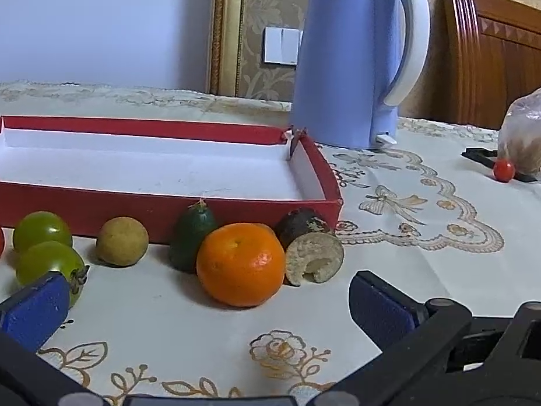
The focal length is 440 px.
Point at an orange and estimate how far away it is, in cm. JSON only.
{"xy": [242, 260], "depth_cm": 20.5}
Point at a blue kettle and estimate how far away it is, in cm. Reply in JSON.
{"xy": [355, 70], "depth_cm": 50.2}
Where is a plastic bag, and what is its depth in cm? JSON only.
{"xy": [540, 133], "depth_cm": 40.2}
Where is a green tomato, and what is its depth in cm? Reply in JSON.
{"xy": [41, 226], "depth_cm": 22.1}
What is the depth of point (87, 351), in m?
0.176
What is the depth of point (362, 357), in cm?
17.6
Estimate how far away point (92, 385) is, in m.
0.157
